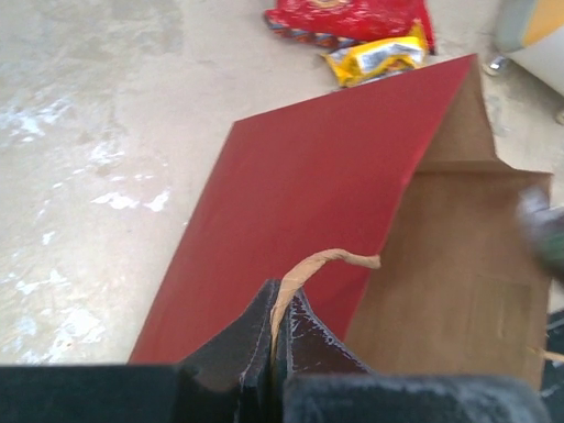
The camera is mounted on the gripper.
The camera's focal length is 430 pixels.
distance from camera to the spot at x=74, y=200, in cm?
Roughly 42.9 centimeters.
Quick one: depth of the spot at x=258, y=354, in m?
Roughly 0.082 meters.
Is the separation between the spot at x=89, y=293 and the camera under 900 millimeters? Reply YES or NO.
YES
